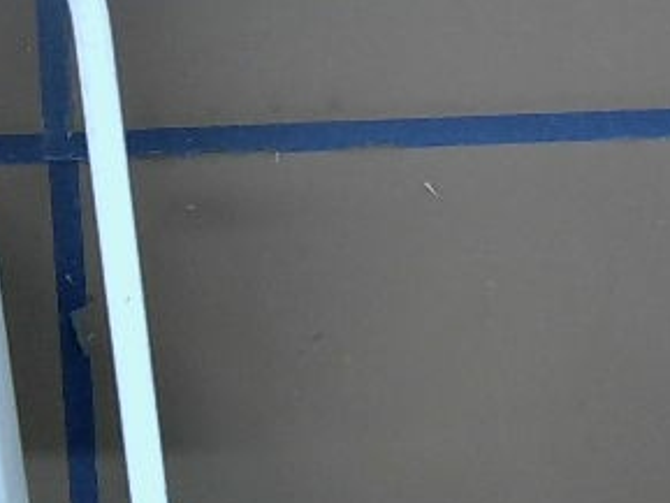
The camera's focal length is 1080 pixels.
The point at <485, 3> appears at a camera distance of three hundred fifty-seven millimetres.
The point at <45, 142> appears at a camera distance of three hundred fifty-four millimetres.
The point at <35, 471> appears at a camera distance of three hundred sixty-three millimetres.
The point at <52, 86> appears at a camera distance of three hundred fifty-three millimetres.
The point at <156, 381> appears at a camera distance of three hundred sixty-one millimetres.
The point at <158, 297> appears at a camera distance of three hundred sixty millimetres.
